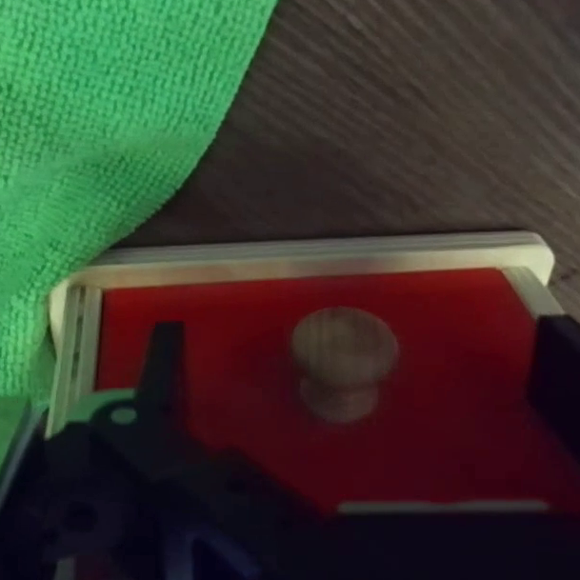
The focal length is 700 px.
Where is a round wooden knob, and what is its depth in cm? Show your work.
Position in the image: (343, 347)
Edges: (335, 307), (359, 419)
Span in the image = sqrt((359 - 335)^2 + (419 - 307)^2) = 115 px
Actual span ≈ 2.7 cm
Distance = focal length * actual span / span in the image = 700 * 2.7 / 115 = 16.4 cm
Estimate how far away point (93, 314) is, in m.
0.191
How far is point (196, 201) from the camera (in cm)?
19.7
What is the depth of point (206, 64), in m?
0.170
